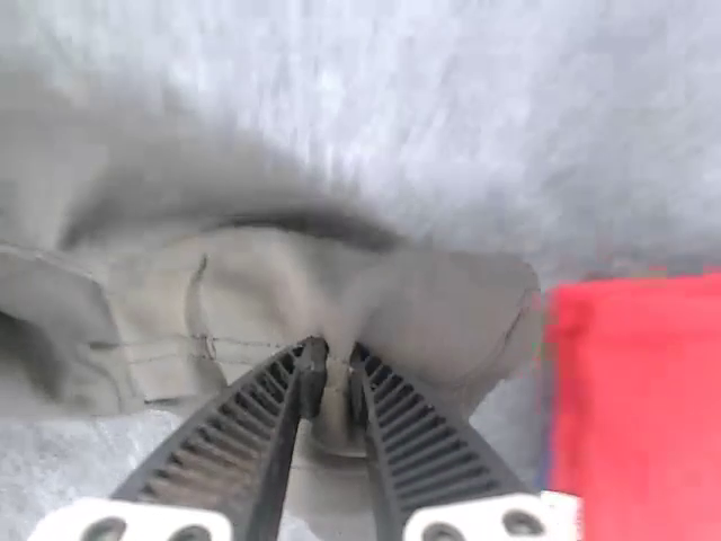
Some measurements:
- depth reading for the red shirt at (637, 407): 0.181 metres
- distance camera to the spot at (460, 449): 0.082 metres
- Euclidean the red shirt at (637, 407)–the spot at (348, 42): 0.170 metres
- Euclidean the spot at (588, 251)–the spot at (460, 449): 0.157 metres
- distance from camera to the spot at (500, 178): 0.206 metres
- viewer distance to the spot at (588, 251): 0.214 metres
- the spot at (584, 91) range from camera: 0.203 metres
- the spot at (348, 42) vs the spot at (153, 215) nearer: the spot at (153, 215)
